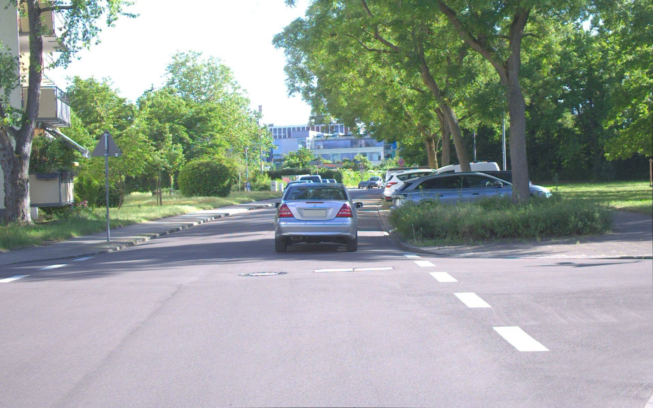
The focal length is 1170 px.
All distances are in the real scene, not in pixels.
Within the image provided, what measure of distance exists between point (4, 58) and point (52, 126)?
12.7ft

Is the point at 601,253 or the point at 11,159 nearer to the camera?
the point at 601,253

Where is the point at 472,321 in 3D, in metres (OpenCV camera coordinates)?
(1.53, 1.26, 12.09)

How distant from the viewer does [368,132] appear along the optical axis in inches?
2797

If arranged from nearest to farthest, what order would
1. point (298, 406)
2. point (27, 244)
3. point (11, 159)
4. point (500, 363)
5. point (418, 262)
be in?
1. point (298, 406)
2. point (500, 363)
3. point (418, 262)
4. point (27, 244)
5. point (11, 159)

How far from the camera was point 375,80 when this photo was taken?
53204 mm

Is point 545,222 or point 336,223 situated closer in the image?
point 336,223

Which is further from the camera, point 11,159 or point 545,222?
point 11,159

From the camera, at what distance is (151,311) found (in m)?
13.8

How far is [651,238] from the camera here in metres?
23.8

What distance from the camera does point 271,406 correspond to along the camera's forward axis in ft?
25.9

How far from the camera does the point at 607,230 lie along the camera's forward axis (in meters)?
24.8

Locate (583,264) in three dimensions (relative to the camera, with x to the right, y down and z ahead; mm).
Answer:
(4201, 1042, 18872)

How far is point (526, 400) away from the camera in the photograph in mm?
7940

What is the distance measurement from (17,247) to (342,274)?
12185 millimetres

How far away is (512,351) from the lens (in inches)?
397

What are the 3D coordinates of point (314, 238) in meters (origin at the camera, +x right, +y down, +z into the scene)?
(-0.20, 0.76, 22.66)

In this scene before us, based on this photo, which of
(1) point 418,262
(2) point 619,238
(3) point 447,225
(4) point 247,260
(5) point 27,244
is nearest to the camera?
(1) point 418,262

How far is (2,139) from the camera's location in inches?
1359

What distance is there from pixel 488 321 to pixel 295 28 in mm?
34884

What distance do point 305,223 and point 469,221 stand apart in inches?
183

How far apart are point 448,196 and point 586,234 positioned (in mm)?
5551

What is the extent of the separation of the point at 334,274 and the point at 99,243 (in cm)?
1407
